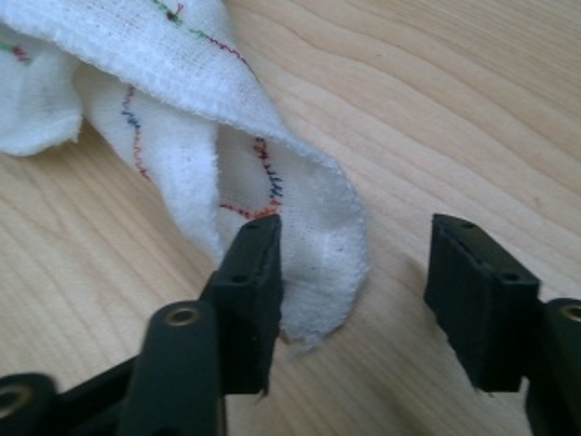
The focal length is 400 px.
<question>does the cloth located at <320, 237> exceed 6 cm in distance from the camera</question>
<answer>Yep.</answer>
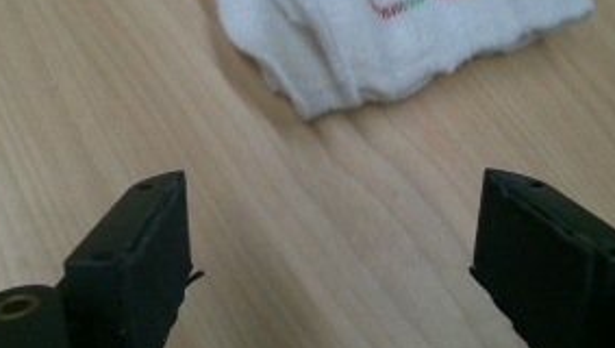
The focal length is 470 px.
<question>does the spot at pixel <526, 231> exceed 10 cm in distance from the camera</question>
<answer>Nope.</answer>
